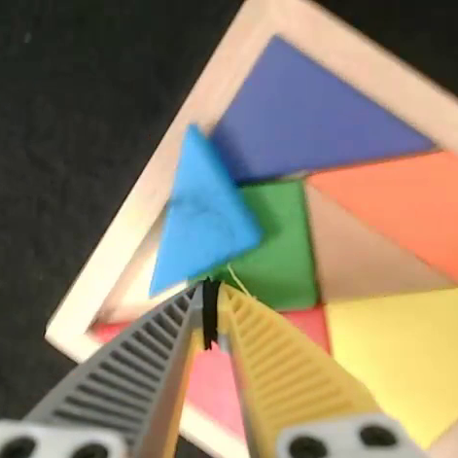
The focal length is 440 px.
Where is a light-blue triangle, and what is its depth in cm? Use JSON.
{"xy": [210, 214], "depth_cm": 12.0}
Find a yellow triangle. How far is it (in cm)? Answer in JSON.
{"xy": [429, 350], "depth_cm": 12.2}
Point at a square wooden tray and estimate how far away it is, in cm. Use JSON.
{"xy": [111, 287], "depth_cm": 13.3}
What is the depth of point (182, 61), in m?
0.124
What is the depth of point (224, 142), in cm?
12.1
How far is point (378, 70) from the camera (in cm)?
11.3
